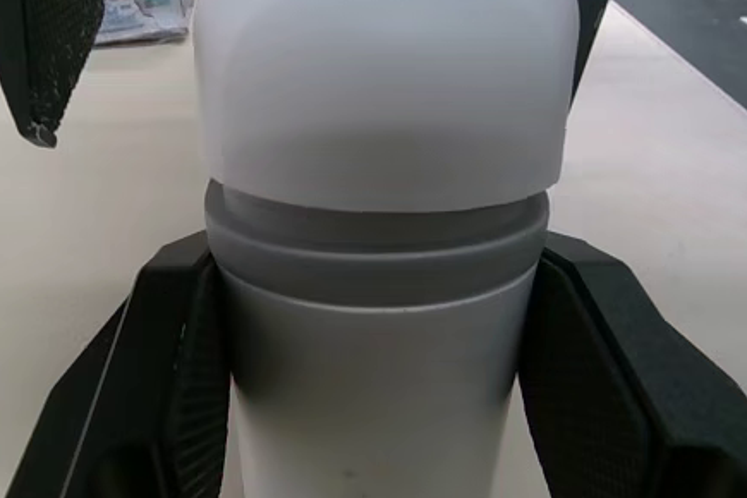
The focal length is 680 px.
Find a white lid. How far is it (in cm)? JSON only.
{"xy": [385, 23], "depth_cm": 6.2}
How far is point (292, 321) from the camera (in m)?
0.073
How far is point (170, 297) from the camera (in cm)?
7.3
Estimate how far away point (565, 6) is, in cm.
7.1
